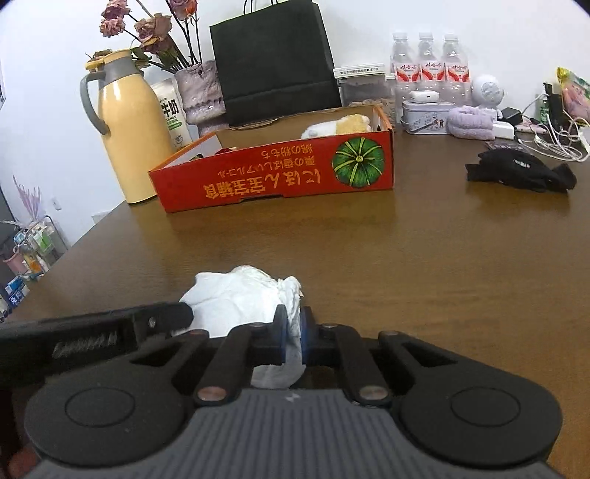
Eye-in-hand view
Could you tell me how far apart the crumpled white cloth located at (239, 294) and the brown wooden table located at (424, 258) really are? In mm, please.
138 mm.
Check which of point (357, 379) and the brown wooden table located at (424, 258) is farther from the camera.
The brown wooden table located at (424, 258).
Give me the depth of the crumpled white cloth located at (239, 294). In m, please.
0.156 m.
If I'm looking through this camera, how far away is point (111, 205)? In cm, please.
100.4 cm.
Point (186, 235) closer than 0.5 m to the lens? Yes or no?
Yes.
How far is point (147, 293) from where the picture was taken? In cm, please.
23.0 cm.
